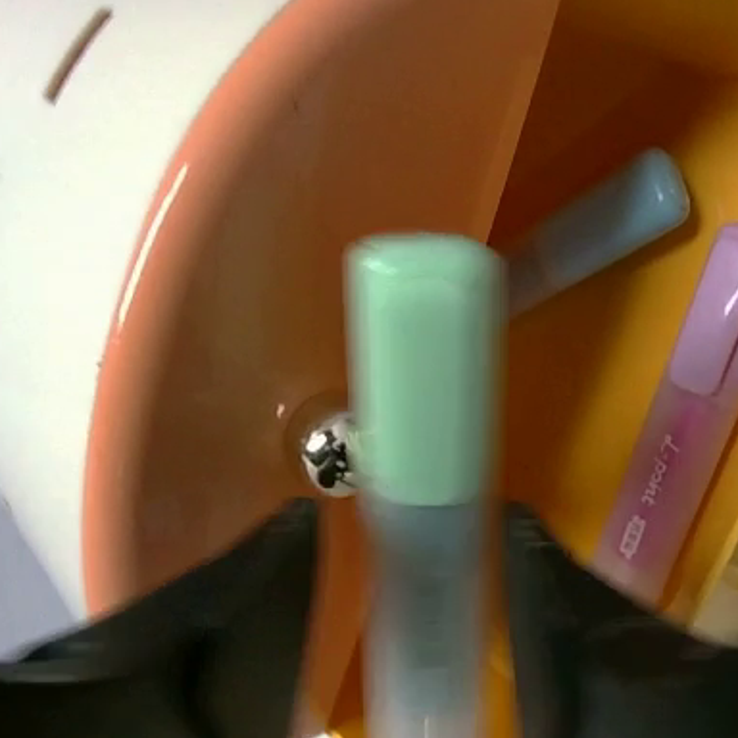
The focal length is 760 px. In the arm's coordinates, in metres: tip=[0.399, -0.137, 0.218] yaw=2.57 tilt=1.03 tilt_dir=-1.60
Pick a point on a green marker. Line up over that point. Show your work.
Green marker: pixel (429, 312)
Where the gripper would land: (406, 518)
Error right in the image: about 0.023 m
Error up in the image: about 0.037 m
Image right, in the arm's axes = (cos(yaw), sin(yaw)) = (cos(2.57), sin(2.57)) = (-0.841, 0.541)
Image up, in the arm's axes = (-sin(yaw), cos(yaw)) = (-0.541, -0.841)
Move = error right * image right + error up * image up = 0.023 * (-0.841, 0.541) + 0.037 * (-0.541, -0.841) = (-0.039, -0.019) m
Goal = tip + move = (0.399, -0.137) + (-0.039, -0.019) = (0.360, -0.156) m
Length of the move = sqrt((-0.039)^2 + (-0.019)^2) = 0.043 m
Lined up to begin with (within 0.02 m)? 0.043 >= 0.02, so no
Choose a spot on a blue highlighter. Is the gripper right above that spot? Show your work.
Blue highlighter: pixel (642, 200)
Where the gripper would land: (406, 518)
Error right in the image: about 0.008 m
Error up in the image: about 0.076 m
Image right, in the arm's axes = (cos(yaw), sin(yaw)) = (cos(2.57), sin(2.57)) = (-0.841, 0.541)
Image up, in the arm's axes = (-sin(yaw), cos(yaw)) = (-0.541, -0.841)
Move = error right * image right + error up * image up = 0.008 * (-0.841, 0.541) + 0.076 * (-0.541, -0.841) = (-0.048, -0.060) m
Goal = tip + move = (0.399, -0.137) + (-0.048, -0.060) = (0.351, -0.197) m
Length of the move = sqrt((-0.048)^2 + (-0.060)^2) = 0.077 m
Lined up (within 0.02 m)? 0.077 >= 0.02, so no
